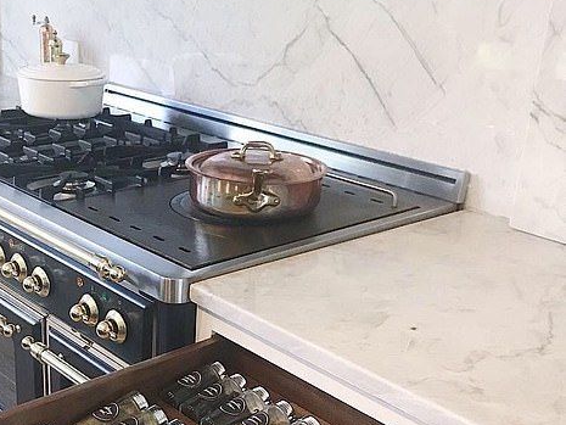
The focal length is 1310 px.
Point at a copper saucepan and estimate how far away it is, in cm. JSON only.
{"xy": [255, 182], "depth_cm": 266.7}
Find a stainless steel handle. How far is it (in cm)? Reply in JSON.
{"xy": [3, 214], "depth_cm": 288.2}
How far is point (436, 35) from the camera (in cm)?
285.0
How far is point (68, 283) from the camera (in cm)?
274.8
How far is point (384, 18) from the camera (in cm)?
293.4
